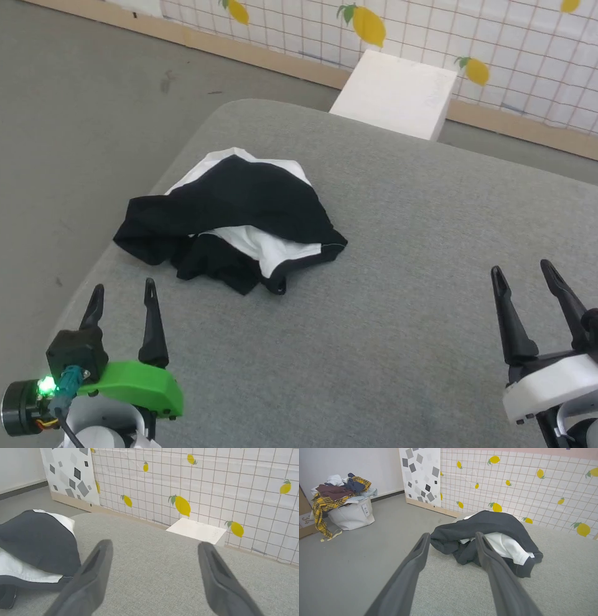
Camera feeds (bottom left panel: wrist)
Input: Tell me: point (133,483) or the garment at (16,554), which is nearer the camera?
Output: garment at (16,554)
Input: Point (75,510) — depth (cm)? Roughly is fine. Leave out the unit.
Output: 152
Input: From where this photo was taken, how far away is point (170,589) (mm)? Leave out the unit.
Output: 316
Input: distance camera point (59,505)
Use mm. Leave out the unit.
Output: 1644
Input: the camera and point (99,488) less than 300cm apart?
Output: Yes.
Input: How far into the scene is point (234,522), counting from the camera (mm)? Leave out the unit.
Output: 902
